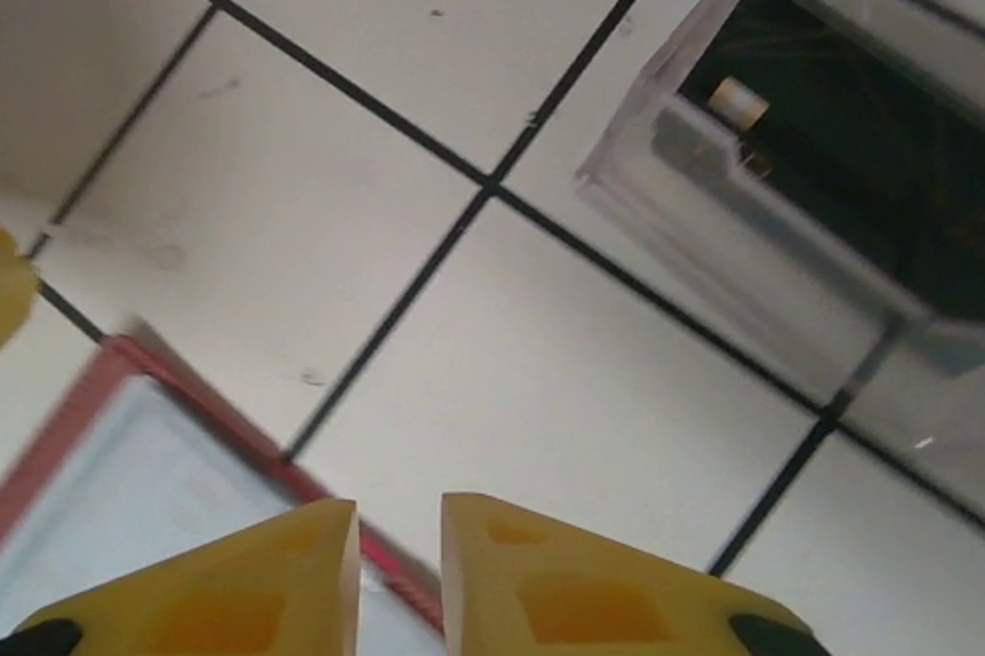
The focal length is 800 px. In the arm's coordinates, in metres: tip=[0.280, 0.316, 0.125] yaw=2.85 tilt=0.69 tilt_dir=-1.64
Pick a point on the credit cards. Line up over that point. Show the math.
Credit cards: pixel (865, 139)
Spot straight below the gripper: (477, 472)
Gap right in the picture ≈ 0.083 m
Gap up in the picture ≈ 0.067 m
Picture right, in the arm's axes = (cos(yaw), sin(yaw)) = (cos(2.85), sin(2.85)) = (-0.958, 0.287)
Picture up, in the arm's axes = (-sin(yaw), cos(yaw)) = (-0.287, -0.958)
Move = gap right × picture right + gap up × picture up = 0.083 × (-0.958, 0.287) + 0.067 × (-0.287, -0.958) = (-0.099, -0.040) m
Goal = tip + move = (0.280, 0.316) + (-0.099, -0.040) = (0.181, 0.276) m
Distance to move = √((-0.099)² + (-0.040)²) = 0.107 m
Lined up before the move (within 0.02 m)? 0.107 ≥ 0.02, so no
